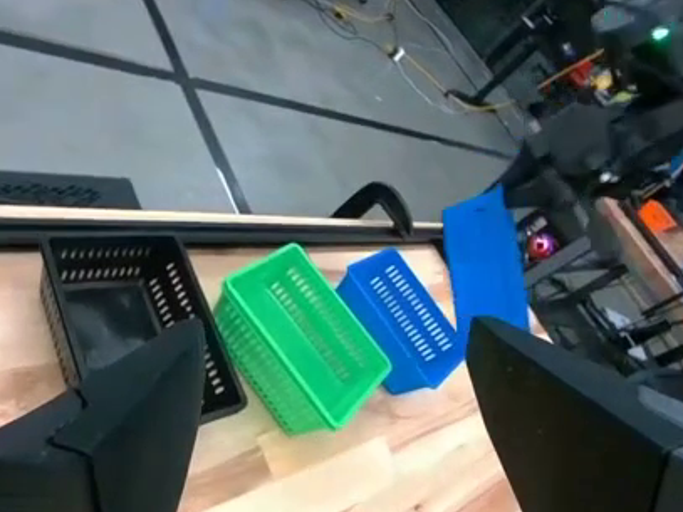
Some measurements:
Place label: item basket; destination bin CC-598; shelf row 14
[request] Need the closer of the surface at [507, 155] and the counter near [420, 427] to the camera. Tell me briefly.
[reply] The closer one is the counter near [420, 427].
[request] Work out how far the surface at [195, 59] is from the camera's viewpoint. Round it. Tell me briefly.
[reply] Close to 8 feet.
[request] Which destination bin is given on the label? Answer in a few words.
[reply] Bin CC-598
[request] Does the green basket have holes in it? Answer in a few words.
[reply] Yes, it does.
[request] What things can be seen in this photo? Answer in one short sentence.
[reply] There are plastic baskets on a wooden surface, dark gripper fingers, and some cables and equipment in the background.
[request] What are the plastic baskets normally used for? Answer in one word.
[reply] Storage
